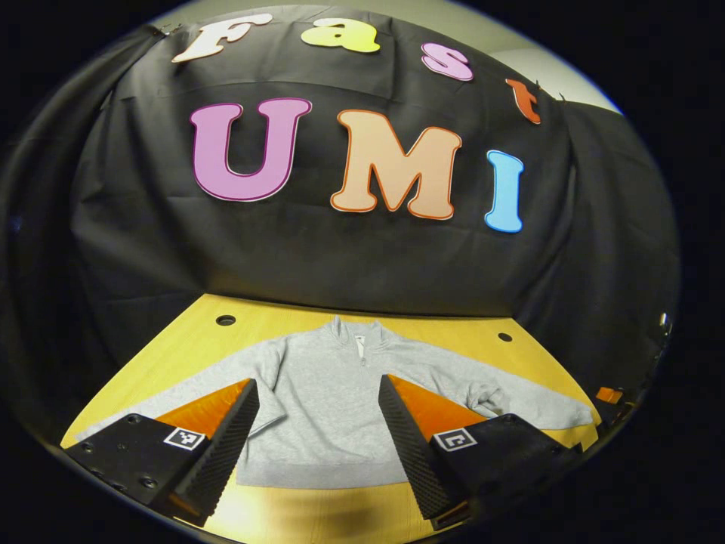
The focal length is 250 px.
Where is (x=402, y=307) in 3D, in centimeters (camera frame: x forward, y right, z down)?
(69.5, 11.8, 11.5)

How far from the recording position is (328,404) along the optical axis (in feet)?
1.16

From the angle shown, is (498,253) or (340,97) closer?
(340,97)

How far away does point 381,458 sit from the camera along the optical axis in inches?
9.89

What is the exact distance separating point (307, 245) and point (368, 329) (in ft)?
0.93

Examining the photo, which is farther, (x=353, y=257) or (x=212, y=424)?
(x=353, y=257)

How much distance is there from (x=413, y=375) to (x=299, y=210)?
496 millimetres

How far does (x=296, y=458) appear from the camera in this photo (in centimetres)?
23.1

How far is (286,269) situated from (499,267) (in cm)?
64.7

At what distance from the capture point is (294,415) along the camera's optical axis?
310 mm

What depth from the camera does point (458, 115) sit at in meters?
0.51

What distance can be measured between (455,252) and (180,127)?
0.86 meters

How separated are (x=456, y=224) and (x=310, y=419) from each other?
61.6 centimetres

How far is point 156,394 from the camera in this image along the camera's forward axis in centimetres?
25.1

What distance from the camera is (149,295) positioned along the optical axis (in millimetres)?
517

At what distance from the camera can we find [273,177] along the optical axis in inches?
20.03

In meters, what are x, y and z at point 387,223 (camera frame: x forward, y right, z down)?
(0.598, 0.064, -0.139)

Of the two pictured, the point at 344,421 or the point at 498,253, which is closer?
the point at 344,421

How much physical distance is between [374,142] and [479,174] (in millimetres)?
314

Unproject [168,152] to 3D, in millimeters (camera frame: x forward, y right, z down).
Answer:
(410, -495, -378)

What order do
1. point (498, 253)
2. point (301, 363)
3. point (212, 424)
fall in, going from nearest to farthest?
1. point (212, 424)
2. point (301, 363)
3. point (498, 253)

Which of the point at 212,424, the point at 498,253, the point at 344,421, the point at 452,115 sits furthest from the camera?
the point at 498,253

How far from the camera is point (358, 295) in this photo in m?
0.67
